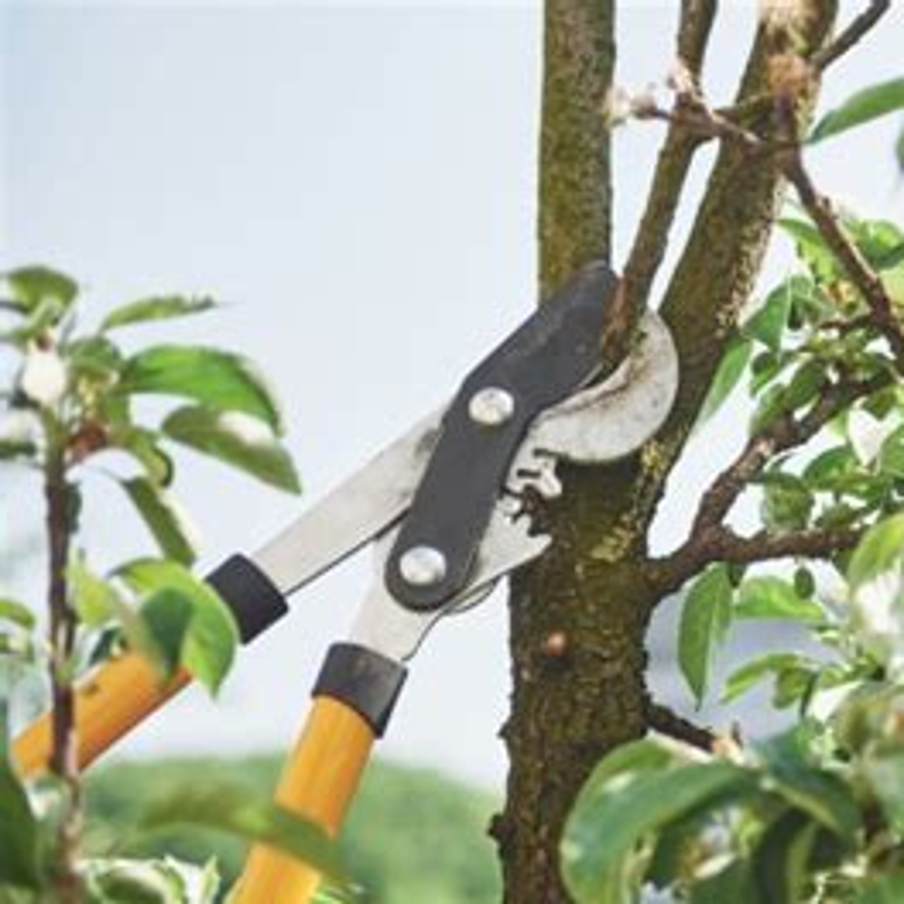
Length of the straight line joining the green leaf at (244, 823) and the yellow handle at (101, 710)? Roughly is fine.
Answer: 1 foot
I'd like to know the distance between the black rubber handle grip at (361, 683) and the tree branch at (871, 299). Roughly is fine.
Answer: 1 foot
From this vantage point, how far off is the black rubber handle grip at (361, 683)? Roughly is fine.
Answer: 6 feet
Work out which of the green leaf at (244, 823) and the yellow handle at (101, 710) is closer to the camera.
Answer: the green leaf
Is the tree branch at (871, 299) or point (56, 830) the nearer one?
Answer: point (56, 830)
Depth to point (666, 330), please. Roughly is fine.
Answer: 6 feet
Checking: how far is point (642, 368) from my camera right now? Roughly is fine.
Answer: 6 feet
